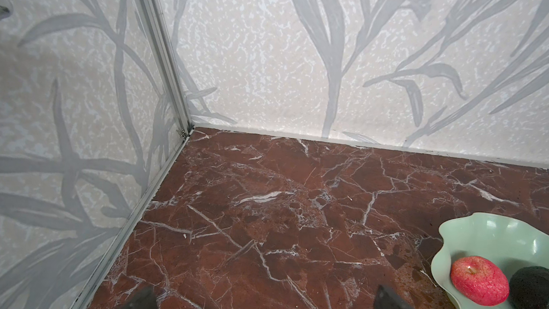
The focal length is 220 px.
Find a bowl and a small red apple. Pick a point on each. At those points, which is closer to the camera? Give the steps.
Bowl: at (495, 237), depth: about 34.6 cm
Small red apple: at (479, 279), depth: about 30.0 cm
Compare the depths: 30.0 < 34.6
Closer: small red apple
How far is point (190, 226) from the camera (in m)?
0.409
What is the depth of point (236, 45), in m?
0.478
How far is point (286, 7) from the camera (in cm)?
41.8
